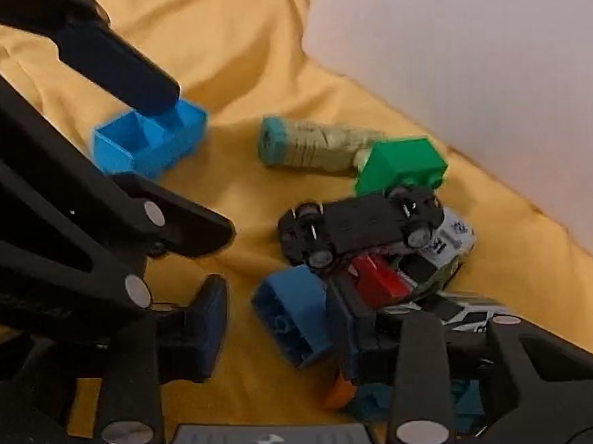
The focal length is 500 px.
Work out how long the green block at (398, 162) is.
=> Physically, the green block at (398, 162) is about 1.5 inches in length.
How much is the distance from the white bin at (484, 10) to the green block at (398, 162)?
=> A straight line from the white bin at (484, 10) to the green block at (398, 162) would be 3.4 inches long.
